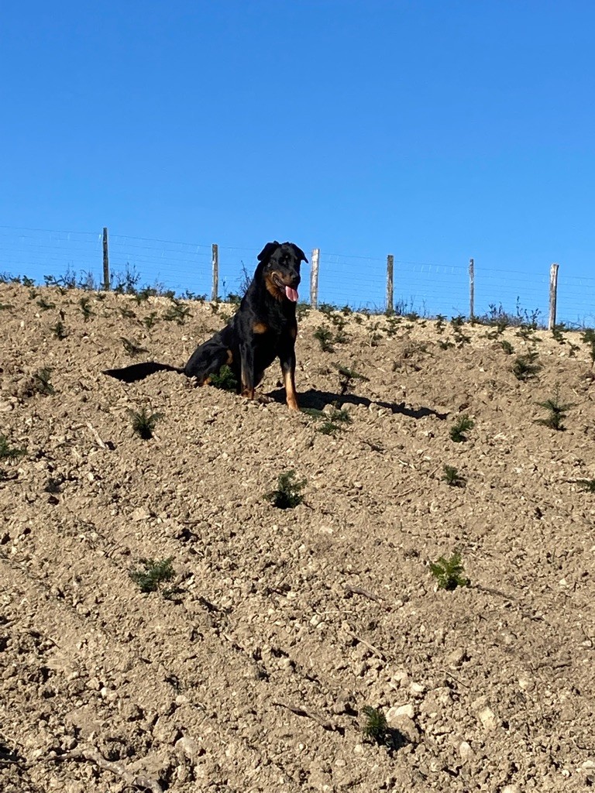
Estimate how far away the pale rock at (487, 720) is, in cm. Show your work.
Edges: (481, 709), (494, 729)
Actual size ~ 11.2 cm
Size in the image = sqrt((494 - 481)**2 + (729 - 709)**2) = 24 px
Focal length ~ 970 px
Depth = focal length * actual size / size in the image = 970 * 11.2 / 24 = 452.7 cm
